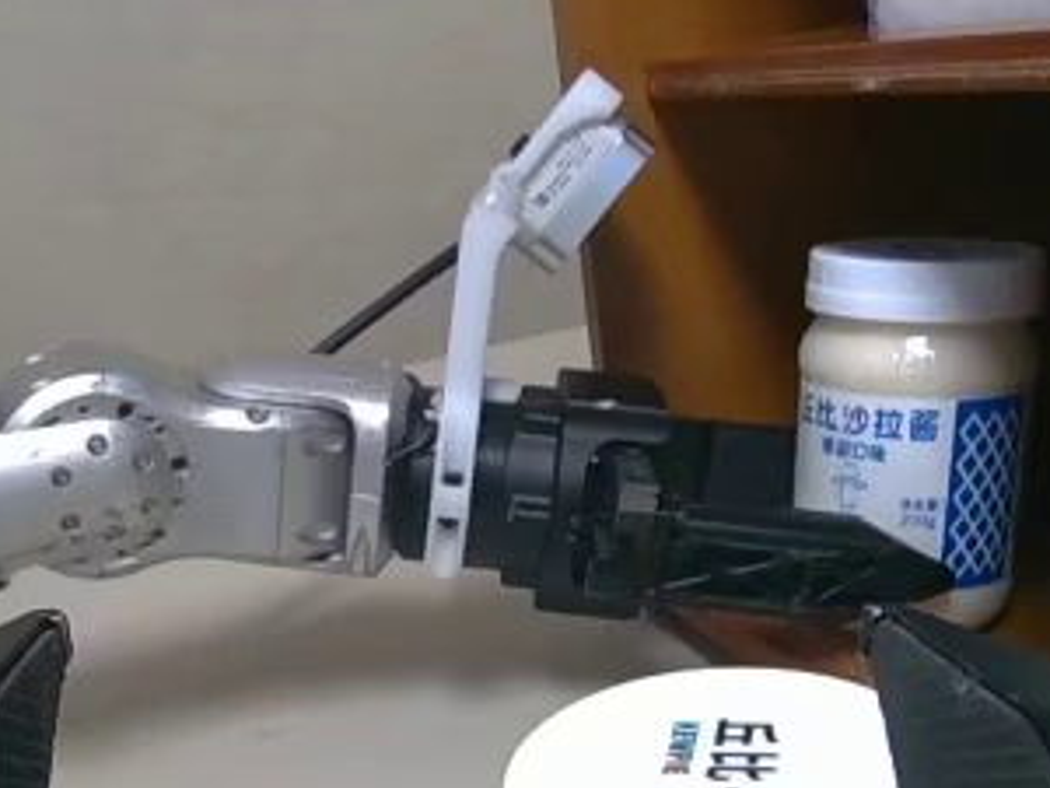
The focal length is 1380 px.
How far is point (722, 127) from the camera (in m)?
0.35
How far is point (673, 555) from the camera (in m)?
0.34
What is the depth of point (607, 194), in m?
0.33
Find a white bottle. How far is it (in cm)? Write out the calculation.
Position in the image: (915, 348)
Edges: (803, 413), (1023, 437)
Apparent span = √((1023 - 803)² + (437 - 413)²) = 221 px
Physical span ≈ 4.8 cm
Distance = focal length · physical span / apparent span = 1380 · 4.8 / 221 = 30.0 cm
